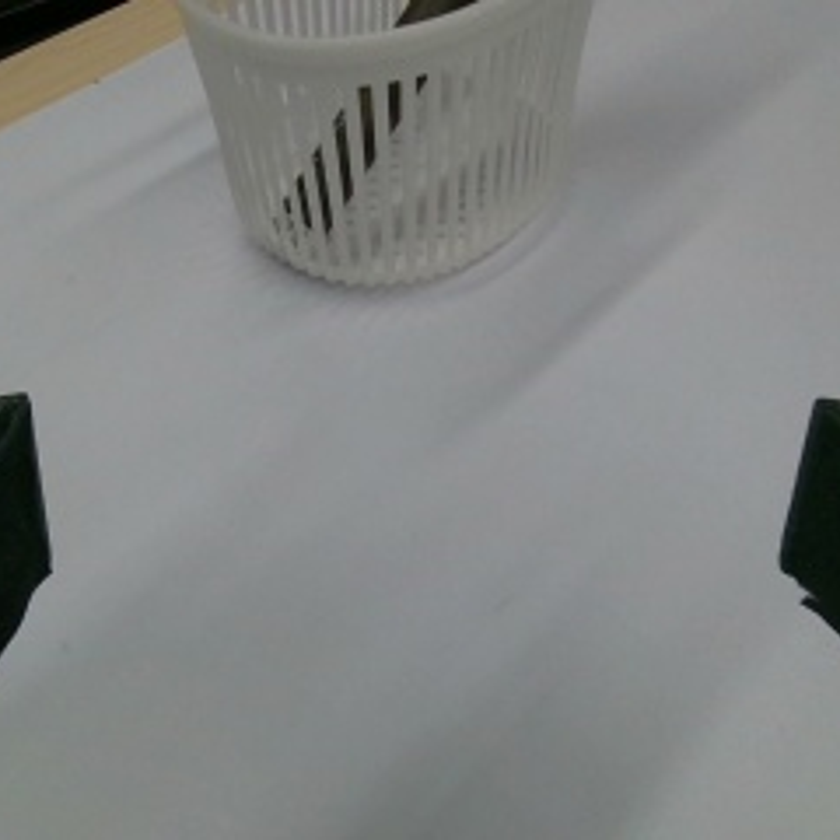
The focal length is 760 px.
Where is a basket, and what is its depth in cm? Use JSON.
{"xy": [393, 127], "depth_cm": 20.5}
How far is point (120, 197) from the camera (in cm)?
29.6
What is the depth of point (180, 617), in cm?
18.9
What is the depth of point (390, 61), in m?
0.18
